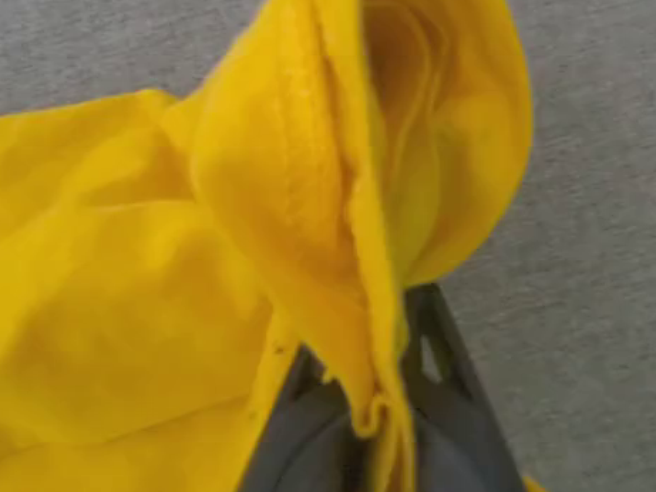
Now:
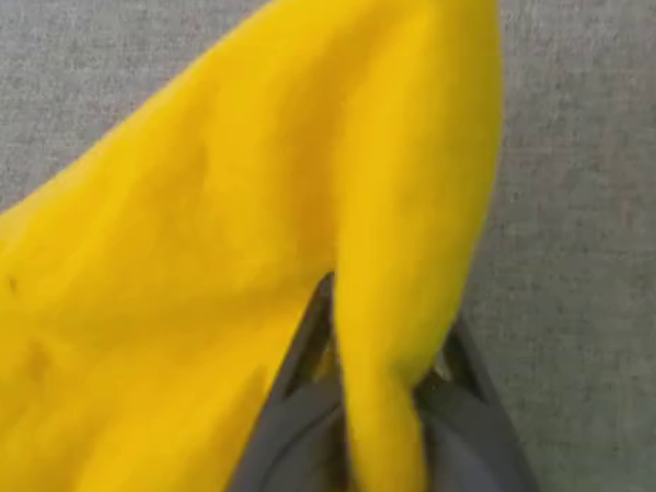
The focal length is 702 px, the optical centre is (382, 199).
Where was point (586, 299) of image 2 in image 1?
out of view
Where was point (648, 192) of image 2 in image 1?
out of view
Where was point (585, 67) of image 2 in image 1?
out of view
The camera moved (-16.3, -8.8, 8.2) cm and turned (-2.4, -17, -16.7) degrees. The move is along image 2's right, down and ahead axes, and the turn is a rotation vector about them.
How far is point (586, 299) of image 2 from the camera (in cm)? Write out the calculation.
Match in image 1: out of view, so can't triangulate
Estimated depth ≈ 13.8 cm
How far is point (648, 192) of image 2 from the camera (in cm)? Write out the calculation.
Match in image 1: out of view, so can't triangulate
Estimated depth ≈ 14.2 cm
